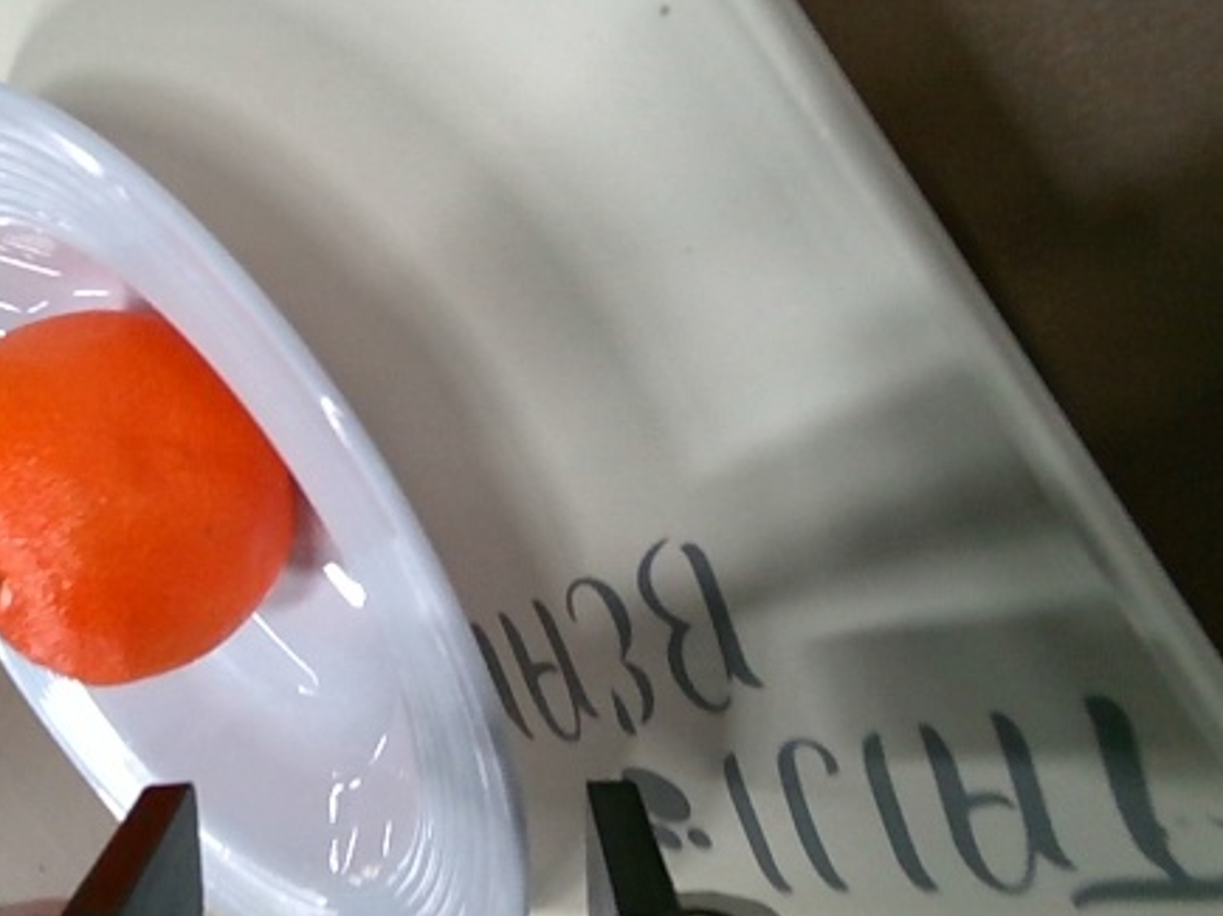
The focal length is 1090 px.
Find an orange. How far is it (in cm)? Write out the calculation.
Location: (108, 497)
Edge pixels: (1, 339), (208, 649)
Apparent size = sqrt((208 - 1)^2 + (649 - 339)^2) = 373 px
Actual size ≈ 7.1 cm
Distance = focal length * actual size / apparent size = 1090 * 7.1 / 373 = 20.7 cm
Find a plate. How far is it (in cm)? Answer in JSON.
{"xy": [333, 734], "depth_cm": 26.7}
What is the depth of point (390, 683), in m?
0.242
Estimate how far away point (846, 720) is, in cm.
16.4
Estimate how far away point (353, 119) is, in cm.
17.5
